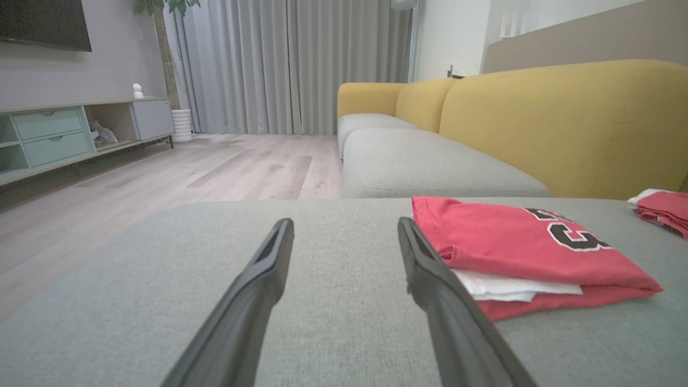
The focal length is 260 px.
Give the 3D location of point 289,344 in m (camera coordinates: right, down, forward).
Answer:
(-0.043, 0.111, 0.205)

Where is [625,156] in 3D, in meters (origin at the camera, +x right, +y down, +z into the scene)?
(0.705, -0.121, 0.622)

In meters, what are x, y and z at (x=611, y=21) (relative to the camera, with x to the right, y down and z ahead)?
(0.957, -0.656, 0.867)

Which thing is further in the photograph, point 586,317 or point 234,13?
point 234,13

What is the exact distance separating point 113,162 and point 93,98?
21.12 inches

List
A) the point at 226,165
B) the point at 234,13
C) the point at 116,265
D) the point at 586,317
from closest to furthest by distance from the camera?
1. the point at 586,317
2. the point at 116,265
3. the point at 226,165
4. the point at 234,13

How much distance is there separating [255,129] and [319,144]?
4.096 ft

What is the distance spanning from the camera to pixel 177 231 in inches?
14.81

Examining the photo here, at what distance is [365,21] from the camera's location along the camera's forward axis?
10.578 feet

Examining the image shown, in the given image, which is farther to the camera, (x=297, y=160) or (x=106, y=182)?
(x=297, y=160)

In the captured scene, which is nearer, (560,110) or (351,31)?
(560,110)

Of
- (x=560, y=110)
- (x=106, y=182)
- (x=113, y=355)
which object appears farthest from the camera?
(x=106, y=182)

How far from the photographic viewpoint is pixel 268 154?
2501 mm

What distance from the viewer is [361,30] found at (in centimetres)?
326.2

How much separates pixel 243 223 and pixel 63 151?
1.984 m

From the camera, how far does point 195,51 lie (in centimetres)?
328.3

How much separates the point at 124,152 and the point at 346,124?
2.159m

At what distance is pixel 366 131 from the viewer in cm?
142.1

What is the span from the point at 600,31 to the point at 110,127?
3160 mm

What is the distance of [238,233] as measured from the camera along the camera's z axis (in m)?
0.362

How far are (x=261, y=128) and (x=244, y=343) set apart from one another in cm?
393.3

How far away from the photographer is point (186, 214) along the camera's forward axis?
435mm

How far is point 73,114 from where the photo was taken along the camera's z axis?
1575mm
